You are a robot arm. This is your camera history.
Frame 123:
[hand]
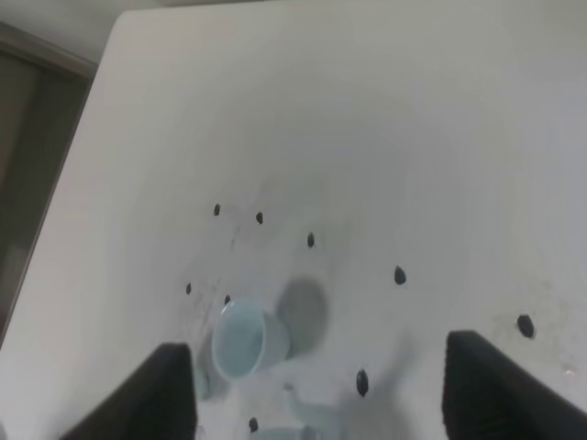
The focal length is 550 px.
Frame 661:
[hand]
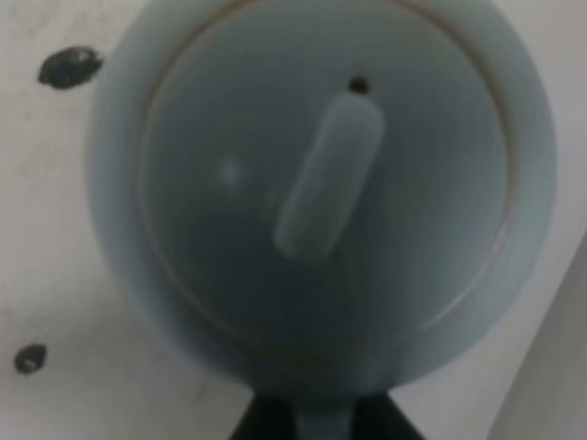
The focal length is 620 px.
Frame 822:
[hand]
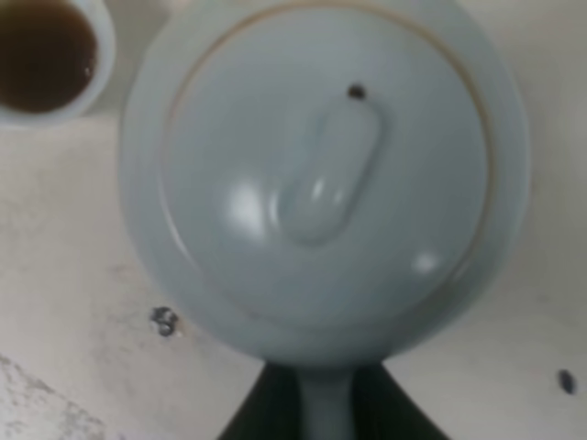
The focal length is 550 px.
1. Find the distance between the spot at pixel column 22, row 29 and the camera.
Around 0.204 metres
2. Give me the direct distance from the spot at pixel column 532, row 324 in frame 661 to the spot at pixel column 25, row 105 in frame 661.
Around 0.269 metres
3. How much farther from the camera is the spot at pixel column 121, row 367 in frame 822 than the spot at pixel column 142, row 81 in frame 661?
0.052 metres
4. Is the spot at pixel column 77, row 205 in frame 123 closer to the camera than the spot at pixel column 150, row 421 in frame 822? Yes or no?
No
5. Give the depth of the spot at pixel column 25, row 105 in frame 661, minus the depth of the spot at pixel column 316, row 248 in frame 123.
-0.257 metres
